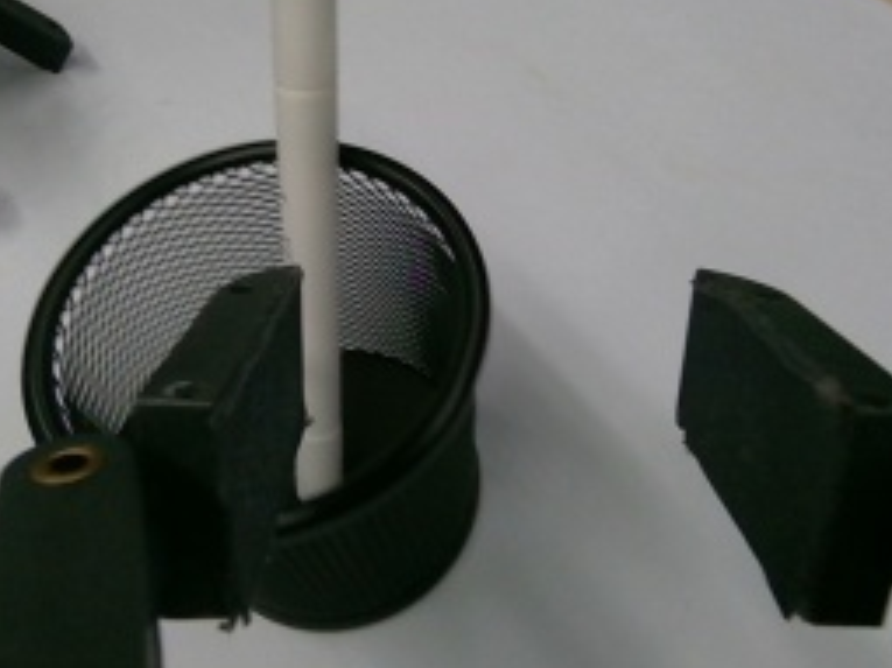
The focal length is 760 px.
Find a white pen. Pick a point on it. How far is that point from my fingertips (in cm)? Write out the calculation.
Where the fingertips would meet: pixel (478, 309), depth: about 11.2 cm
White pen: pixel (309, 197), depth: about 15.8 cm
Forward = object depth - fingertip depth = 15.8 - 11.2 = 4.6 cm
Right of the fingertips: about -3.1 cm
Down from the fingertips: about -2.1 cm
Distance = sqrt(forward^2 + right^2 + down^2) = sqrt(4.6^2 + (-3.1)^2 + (-2.1)^2) = 5.9 cm
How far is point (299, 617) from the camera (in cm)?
19.7
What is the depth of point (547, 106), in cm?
31.3
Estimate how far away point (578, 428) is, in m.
0.232
